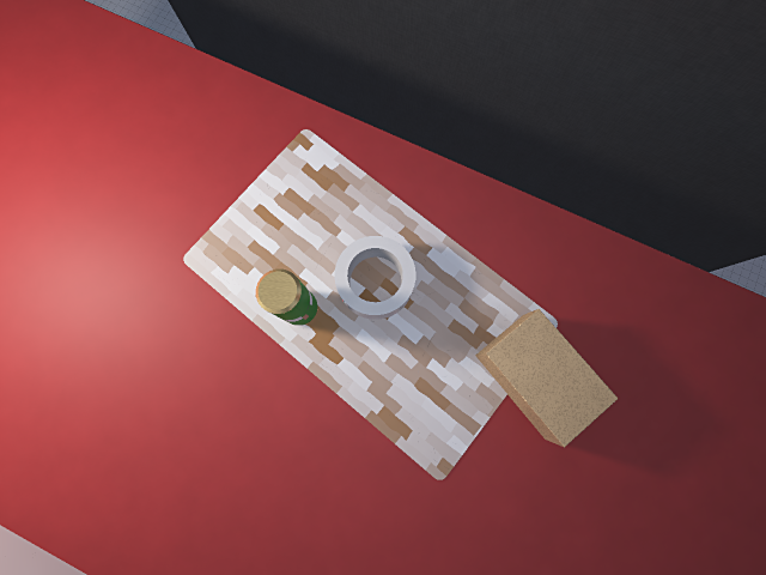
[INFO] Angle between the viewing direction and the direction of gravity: 11 deg
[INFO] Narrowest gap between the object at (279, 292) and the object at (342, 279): 35 millimetres
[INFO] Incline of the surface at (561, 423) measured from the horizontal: 0 deg
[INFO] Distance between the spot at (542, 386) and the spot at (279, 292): 344 millimetres
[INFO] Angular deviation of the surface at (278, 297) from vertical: 90 deg
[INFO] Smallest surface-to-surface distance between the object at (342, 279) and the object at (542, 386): 122 millimetres
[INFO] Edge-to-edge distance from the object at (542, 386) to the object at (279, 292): 235 millimetres
